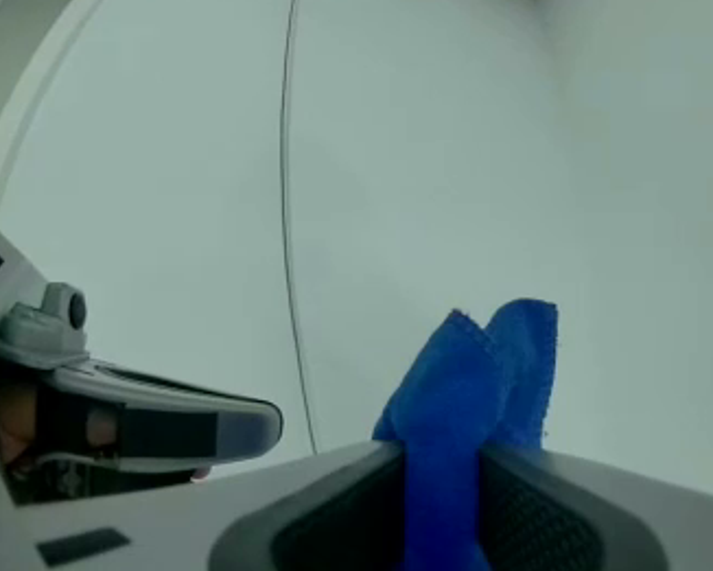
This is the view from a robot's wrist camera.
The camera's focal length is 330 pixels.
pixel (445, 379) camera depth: 0.103 m
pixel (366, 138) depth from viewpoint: 0.720 m
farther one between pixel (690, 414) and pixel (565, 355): pixel (565, 355)
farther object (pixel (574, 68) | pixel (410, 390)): pixel (574, 68)
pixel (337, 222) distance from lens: 0.684 m
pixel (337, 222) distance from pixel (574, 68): 0.840 m
